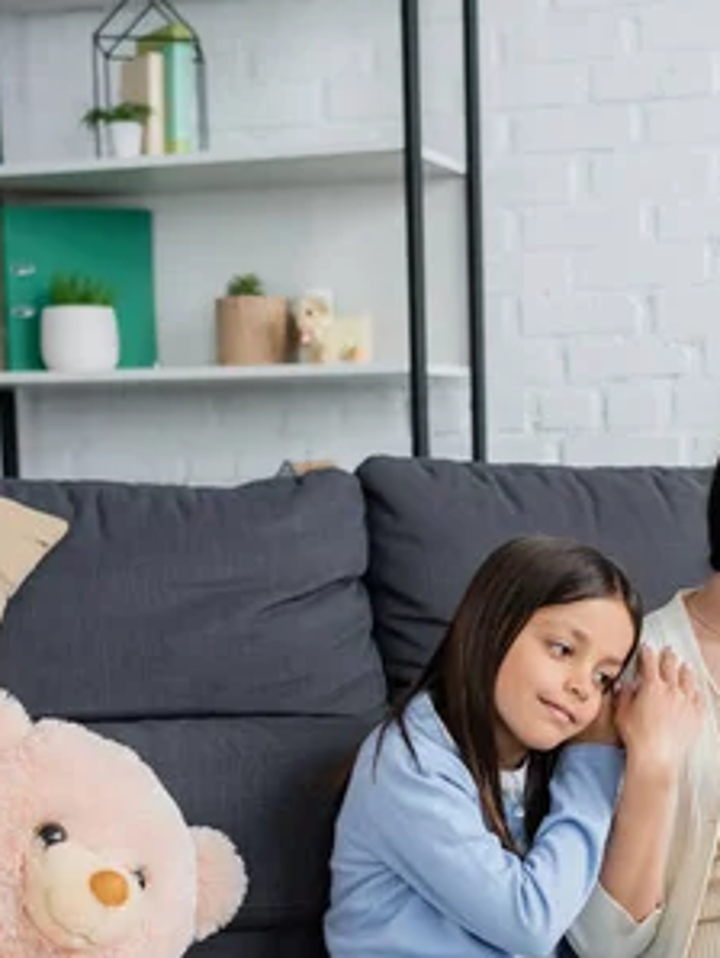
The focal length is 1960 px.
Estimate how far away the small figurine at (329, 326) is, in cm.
361.1
